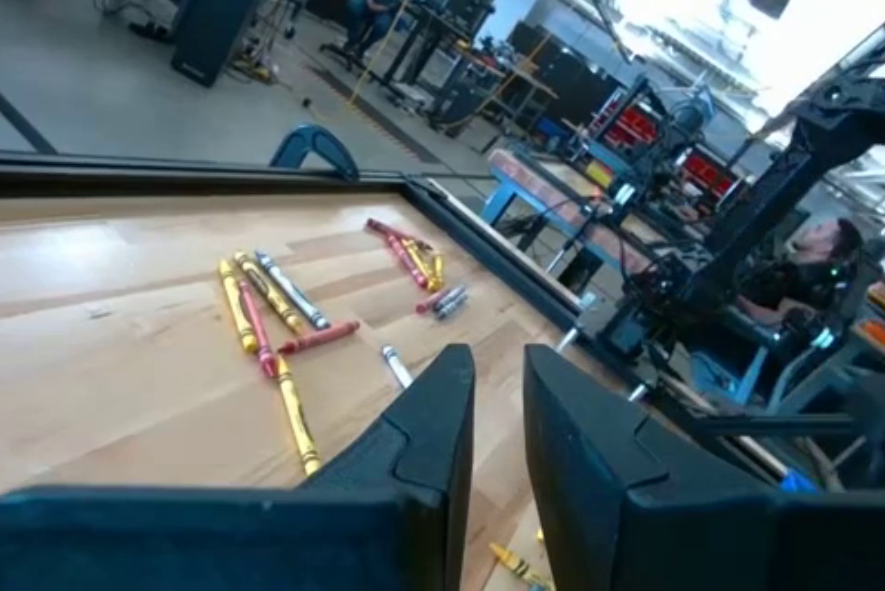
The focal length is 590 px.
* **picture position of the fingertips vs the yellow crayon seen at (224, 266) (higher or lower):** lower
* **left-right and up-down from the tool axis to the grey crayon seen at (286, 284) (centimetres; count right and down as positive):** -13.6, 10.7
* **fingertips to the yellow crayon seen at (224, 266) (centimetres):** 36.2
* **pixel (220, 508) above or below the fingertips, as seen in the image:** below
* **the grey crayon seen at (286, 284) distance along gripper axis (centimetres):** 32.3
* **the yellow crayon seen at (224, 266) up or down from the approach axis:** down
